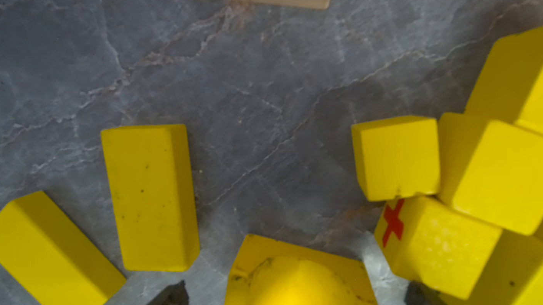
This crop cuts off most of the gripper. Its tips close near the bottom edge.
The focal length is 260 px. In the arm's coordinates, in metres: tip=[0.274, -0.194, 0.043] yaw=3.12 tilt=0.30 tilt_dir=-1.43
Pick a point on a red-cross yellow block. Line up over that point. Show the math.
Red-cross yellow block: at (436, 244)
Where the gripper would land: (291, 266)
Gap right in the image ≈ 0.051 m
Gap up in the image ≈ 0.022 m
Image right, in the arm's axes = (cos(yaw), sin(yaw)) = (cos(3.12), sin(3.12)) = (-1.000, 0.022)
Image up, in the arm's axes = (-sin(yaw), cos(yaw)) = (-0.022, -1.000)
Move = gap right × image right + gap up × image up = 0.051 × (-1.000, 0.022) + 0.022 × (-0.022, -1.000) = (-0.051, -0.021) m
New position = tip + move = (0.274, -0.194) + (-0.051, -0.021) = (0.223, -0.215) m
Distance to move = √((-0.051)² + (-0.021)²) = 0.055 m
Lined up already (within 0.02 m)? 0.055 ≥ 0.02, so no
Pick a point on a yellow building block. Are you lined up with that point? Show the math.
Yellow building block: at (34, 240)
Where the gripper would land: (291, 266)
Gap right in the image ≈ -0.119 m
Gap up in the image ≈ 0.008 m
Image right, in the arm's axes = (cos(yaw), sin(yaw)) = (cos(3.12), sin(3.12)) = (-1.000, 0.022)
Image up, in the arm's axes = (-sin(yaw), cos(yaw)) = (-0.022, -1.000)
Move = gap right × image right + gap up × image up = -0.119 × (-1.000, 0.022) + 0.008 × (-0.022, -1.000) = (0.119, -0.011) m
New position = tip + move = (0.274, -0.194) + (0.119, -0.011) = (0.393, -0.205) m
Distance to move = √(0.119² + (-0.011)²) = 0.120 m
Lined up (within 0.02 m)? 0.120 ≥ 0.02, so no
